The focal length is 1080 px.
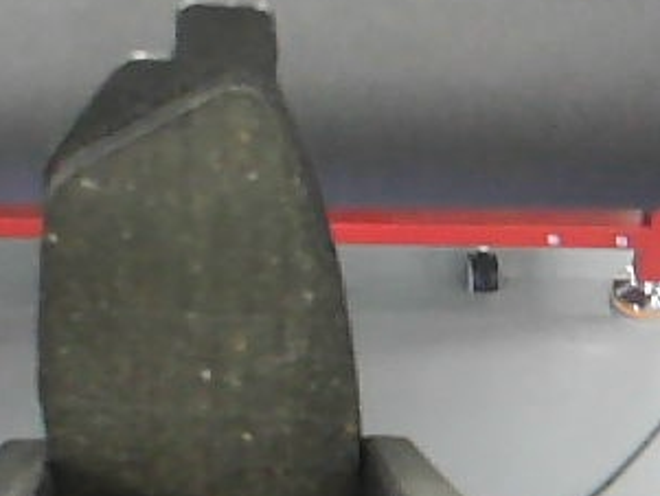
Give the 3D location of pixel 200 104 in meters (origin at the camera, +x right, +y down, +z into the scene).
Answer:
(-0.014, -0.015, 0.115)

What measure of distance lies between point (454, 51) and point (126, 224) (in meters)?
0.495

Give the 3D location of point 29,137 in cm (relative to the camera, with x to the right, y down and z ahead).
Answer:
(-16.6, -6.2, 58.6)

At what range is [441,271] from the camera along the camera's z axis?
166.4cm

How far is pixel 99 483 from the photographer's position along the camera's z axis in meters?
0.114

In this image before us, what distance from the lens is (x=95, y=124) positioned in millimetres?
116

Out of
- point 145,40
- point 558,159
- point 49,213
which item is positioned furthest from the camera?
point 145,40

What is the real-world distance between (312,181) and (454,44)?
49.0cm

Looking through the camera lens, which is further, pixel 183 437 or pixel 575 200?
pixel 575 200

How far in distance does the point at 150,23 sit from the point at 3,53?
8.7 centimetres

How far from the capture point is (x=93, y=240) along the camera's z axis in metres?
0.113

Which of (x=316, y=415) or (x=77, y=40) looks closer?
(x=316, y=415)

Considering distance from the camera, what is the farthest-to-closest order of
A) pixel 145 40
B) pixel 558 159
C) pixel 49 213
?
1. pixel 145 40
2. pixel 558 159
3. pixel 49 213

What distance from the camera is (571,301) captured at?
1.618 m

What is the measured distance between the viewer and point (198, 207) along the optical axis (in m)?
0.115

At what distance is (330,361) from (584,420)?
141.6 cm

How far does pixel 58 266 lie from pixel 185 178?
0.054ft

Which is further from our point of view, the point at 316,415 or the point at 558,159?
the point at 558,159

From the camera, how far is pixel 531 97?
57.0 centimetres

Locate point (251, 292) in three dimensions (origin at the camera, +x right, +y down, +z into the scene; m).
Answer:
(-0.009, 0.005, 0.116)

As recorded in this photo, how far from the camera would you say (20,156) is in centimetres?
58.9

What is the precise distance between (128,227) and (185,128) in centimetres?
1.2

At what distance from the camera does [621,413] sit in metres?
1.487
